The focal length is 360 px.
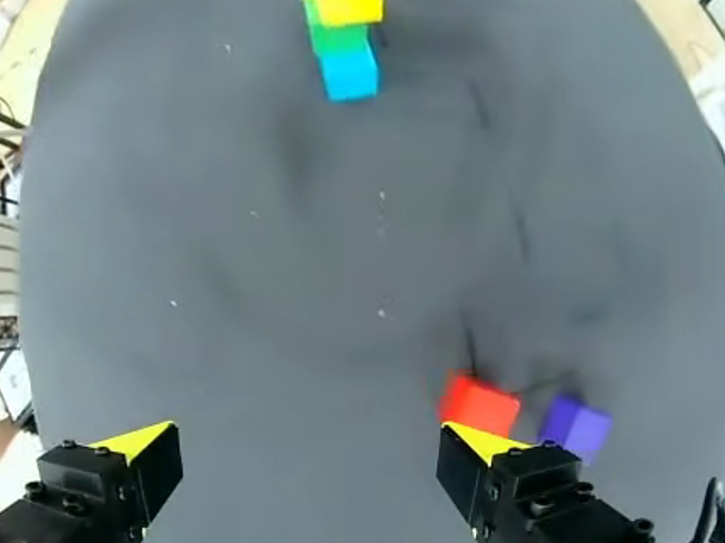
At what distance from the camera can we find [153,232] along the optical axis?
20.0cm

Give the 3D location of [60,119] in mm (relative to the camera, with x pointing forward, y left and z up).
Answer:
(212, 260, 147)

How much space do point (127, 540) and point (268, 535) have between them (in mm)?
172

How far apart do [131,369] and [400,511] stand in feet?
0.644

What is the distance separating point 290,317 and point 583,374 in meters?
0.187

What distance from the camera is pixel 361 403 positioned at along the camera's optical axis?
190 mm

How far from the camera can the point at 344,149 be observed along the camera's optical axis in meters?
0.204

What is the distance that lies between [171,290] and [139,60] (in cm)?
20.2

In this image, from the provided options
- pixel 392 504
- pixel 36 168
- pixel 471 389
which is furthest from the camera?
pixel 36 168

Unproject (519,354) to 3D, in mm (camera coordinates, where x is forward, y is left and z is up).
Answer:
(192, -93, -46)

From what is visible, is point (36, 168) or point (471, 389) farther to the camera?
point (36, 168)

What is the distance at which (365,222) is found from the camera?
0.654 feet

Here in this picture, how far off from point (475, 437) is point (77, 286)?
0.261m

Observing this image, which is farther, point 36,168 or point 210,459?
point 36,168

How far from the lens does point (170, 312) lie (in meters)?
0.195

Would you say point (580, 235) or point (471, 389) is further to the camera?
point (580, 235)

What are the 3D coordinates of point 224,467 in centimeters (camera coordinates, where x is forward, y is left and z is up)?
(18.6, 8.4, -12.2)

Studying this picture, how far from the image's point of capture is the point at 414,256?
0.648 ft

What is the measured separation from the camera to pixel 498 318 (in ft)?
0.637

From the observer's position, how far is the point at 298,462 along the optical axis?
0.187 metres

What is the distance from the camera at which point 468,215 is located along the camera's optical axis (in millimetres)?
200

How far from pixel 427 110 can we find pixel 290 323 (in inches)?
6.08

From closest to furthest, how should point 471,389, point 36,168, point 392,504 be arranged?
point 471,389, point 392,504, point 36,168
